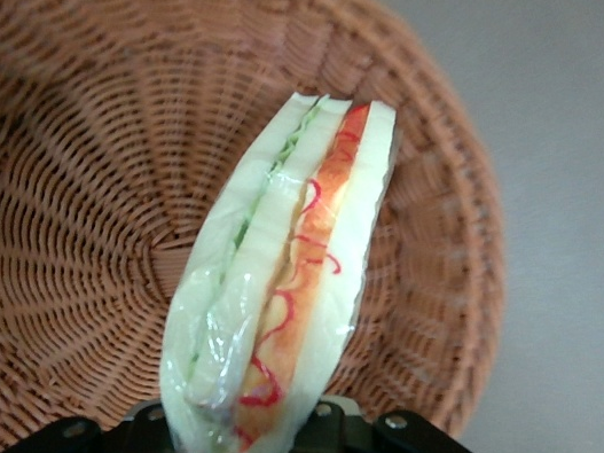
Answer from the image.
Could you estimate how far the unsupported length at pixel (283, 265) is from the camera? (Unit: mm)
About 122 millimetres from the camera.
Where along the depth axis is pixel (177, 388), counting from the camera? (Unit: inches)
About 4.3 inches.
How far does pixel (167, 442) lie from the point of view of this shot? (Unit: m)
That's 0.101 metres.
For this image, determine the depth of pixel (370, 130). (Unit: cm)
Depth: 15.3 centimetres.
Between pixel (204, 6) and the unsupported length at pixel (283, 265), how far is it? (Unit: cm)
approx 12.7 centimetres
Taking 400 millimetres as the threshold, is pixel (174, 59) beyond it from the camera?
no
